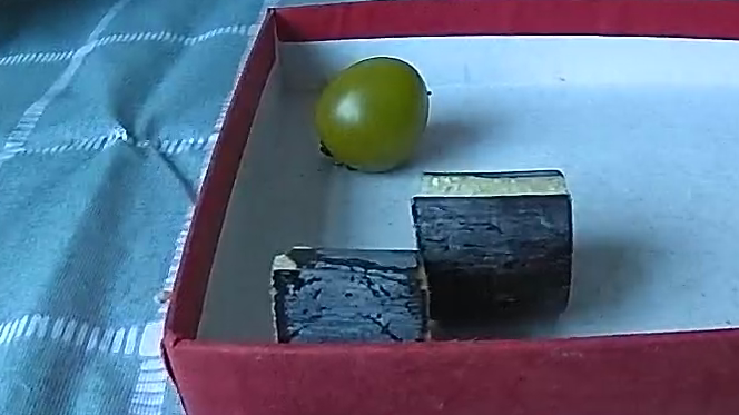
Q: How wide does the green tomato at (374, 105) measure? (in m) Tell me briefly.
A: Width-wise, the green tomato at (374, 105) comes in at 0.034 meters.
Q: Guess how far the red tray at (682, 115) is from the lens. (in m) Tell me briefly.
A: The red tray at (682, 115) is at a depth of 0.296 meters.
